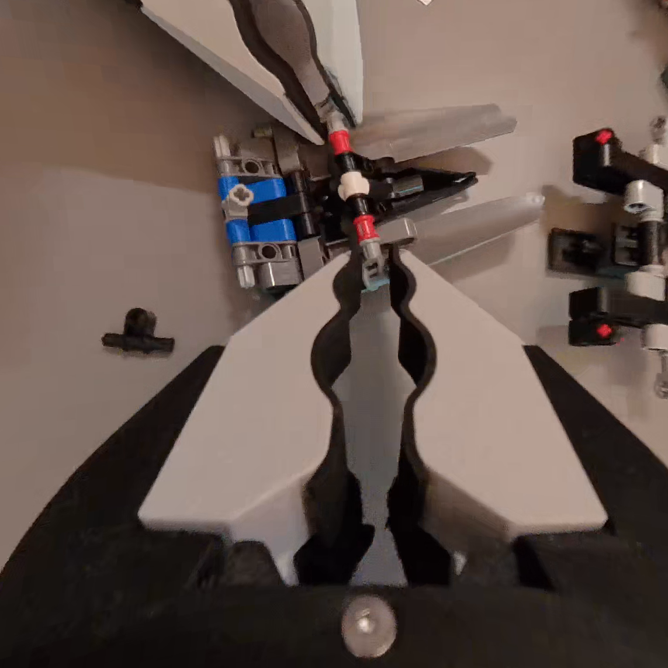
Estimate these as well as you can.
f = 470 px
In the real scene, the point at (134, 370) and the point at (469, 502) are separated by 5.5 in, point to point.
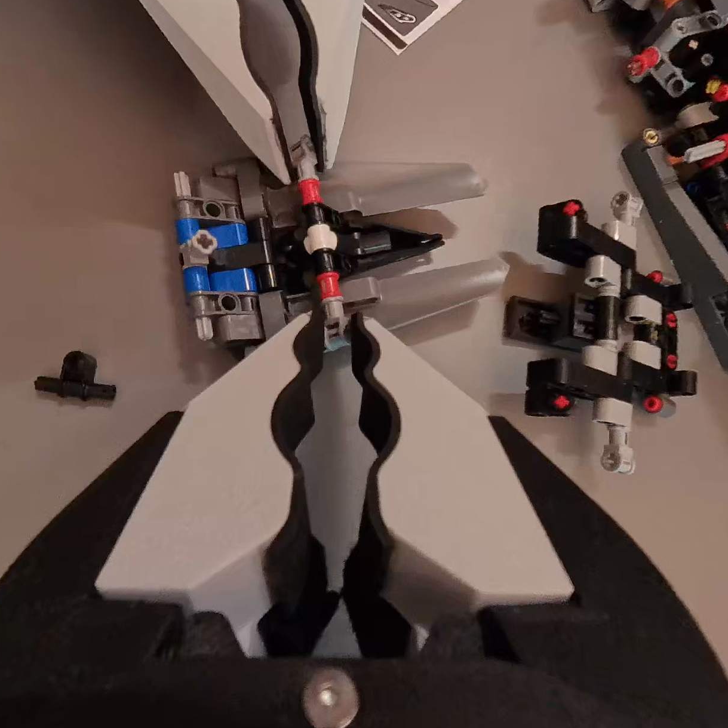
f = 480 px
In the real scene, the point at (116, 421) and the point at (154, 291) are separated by 1.8 in, point to point.
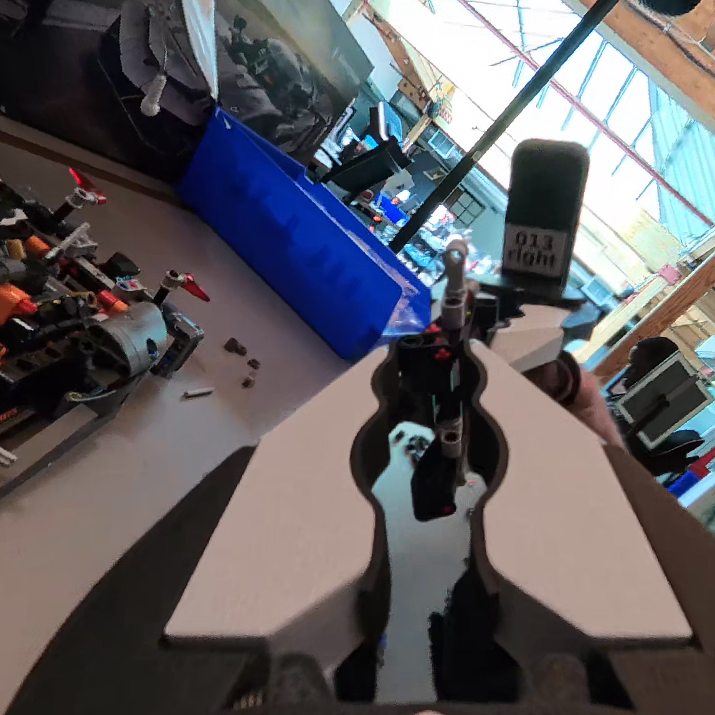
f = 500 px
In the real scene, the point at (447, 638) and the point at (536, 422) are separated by 9.1 in, point to point.
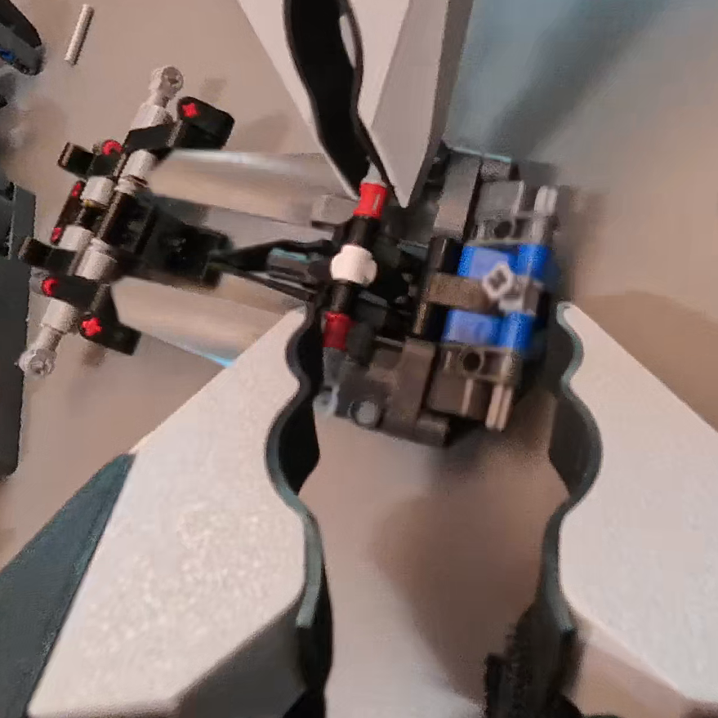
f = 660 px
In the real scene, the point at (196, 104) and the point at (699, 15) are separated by 5.4 in, point to point.
